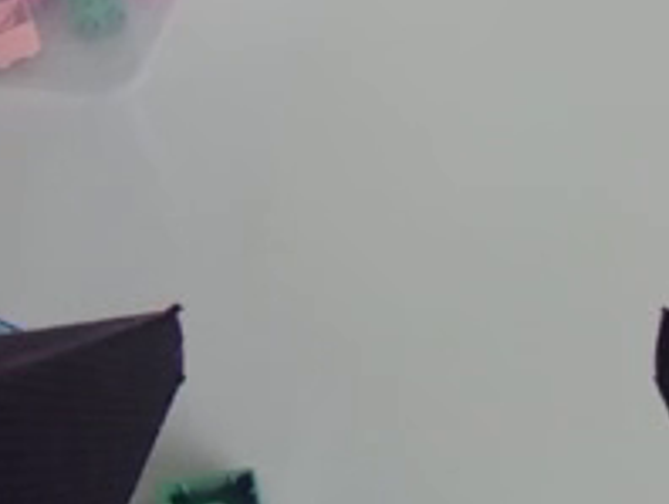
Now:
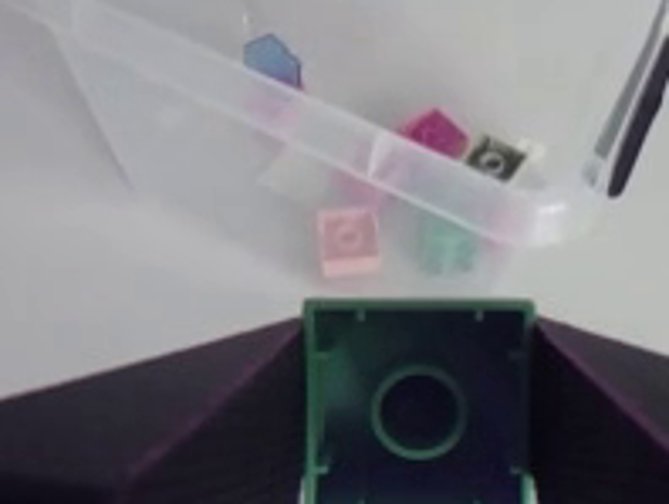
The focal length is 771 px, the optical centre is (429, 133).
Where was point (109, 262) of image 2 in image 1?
out of view
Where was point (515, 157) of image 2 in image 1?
out of view
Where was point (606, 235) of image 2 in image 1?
out of view
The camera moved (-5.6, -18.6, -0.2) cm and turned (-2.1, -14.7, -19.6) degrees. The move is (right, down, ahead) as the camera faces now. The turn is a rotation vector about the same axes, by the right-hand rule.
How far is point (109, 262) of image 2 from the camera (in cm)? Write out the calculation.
Match in image 1: out of view, so can't triangulate
Depth by eye ≈ 40.8 cm
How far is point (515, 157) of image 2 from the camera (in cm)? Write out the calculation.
Match in image 1: out of view, so can't triangulate
Depth by eye ≈ 42.2 cm
